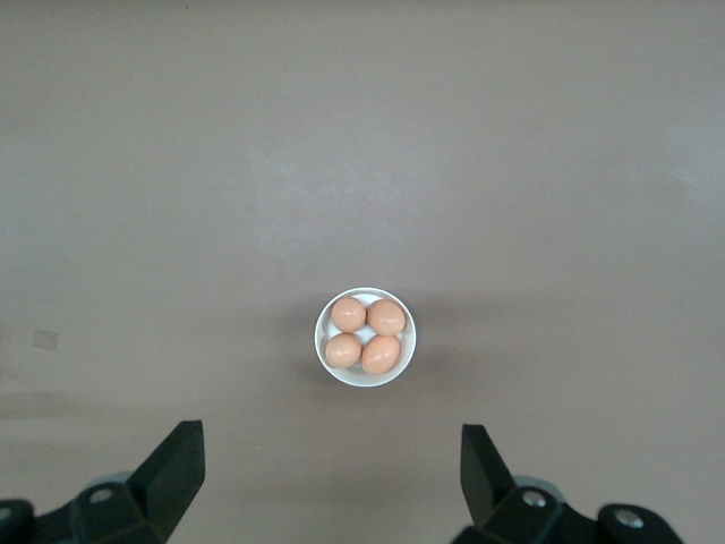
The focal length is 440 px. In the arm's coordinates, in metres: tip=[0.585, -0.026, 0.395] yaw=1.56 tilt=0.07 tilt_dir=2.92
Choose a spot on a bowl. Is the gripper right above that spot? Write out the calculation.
Bowl: at (354, 376)
Spot straight below the gripper: (349, 310)
Offset right in the image ≈ 0.004 m
Offset up in the image ≈ -0.083 m
Image right, in the arm's axes = (cos(yaw), sin(yaw)) = (cos(1.56), sin(1.56)) = (0.011, 1.000)
Image up, in the arm's axes = (-sin(yaw), cos(yaw)) = (-1.000, 0.011)
Move = offset right * image right + offset up * image up = 0.004 * (0.011, 1.000) + (-0.083) * (-1.000, 0.011) = (0.083, 0.003) m
Goal = tip + move = (0.585, -0.026) + (0.083, 0.003) = (0.668, -0.023) m
Length of the move = sqrt(0.083^2 + 0.003^2) = 0.083 m
Lined up (within 0.02 m)? 0.083 >= 0.02, so no
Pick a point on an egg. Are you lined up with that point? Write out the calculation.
Egg: at (381, 351)
Spot straight below the gripper: (349, 310)
Offset right in the image ≈ 0.037 m
Offset up in the image ≈ -0.051 m
Image right, in the arm's axes = (cos(yaw), sin(yaw)) = (cos(1.56), sin(1.56)) = (0.011, 1.000)
Image up, in the arm's axes = (-sin(yaw), cos(yaw)) = (-1.000, 0.011)
Move = offset right * image right + offset up * image up = 0.037 * (0.011, 1.000) + (-0.051) * (-1.000, 0.011) = (0.051, 0.036) m
Goal = tip + move = (0.585, -0.026) + (0.051, 0.036) = (0.636, 0.010) m
Length of the move = sqrt(0.051^2 + 0.036^2) = 0.062 m
Lined up (within 0.02 m)? 0.062 >= 0.02, so no
